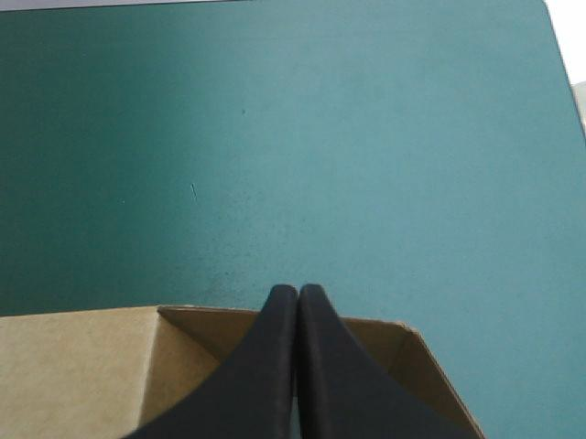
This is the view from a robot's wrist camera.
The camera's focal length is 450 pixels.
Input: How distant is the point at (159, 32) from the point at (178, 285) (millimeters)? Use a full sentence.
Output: In the real scene, the point at (178, 285) and the point at (159, 32) are separated by 278 mm, point to point.
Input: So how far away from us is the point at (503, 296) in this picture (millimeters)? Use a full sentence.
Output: From the lens, the point at (503, 296) is about 366 mm away.
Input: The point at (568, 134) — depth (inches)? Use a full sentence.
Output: The camera is separated from the point at (568, 134) by 16.4 in.
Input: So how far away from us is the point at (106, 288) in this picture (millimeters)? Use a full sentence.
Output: The range from the camera to the point at (106, 288) is 388 mm.
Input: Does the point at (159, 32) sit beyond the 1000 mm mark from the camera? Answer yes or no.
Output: no
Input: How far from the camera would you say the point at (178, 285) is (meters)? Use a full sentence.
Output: Measured from the camera, the point at (178, 285) is 0.385 m away.
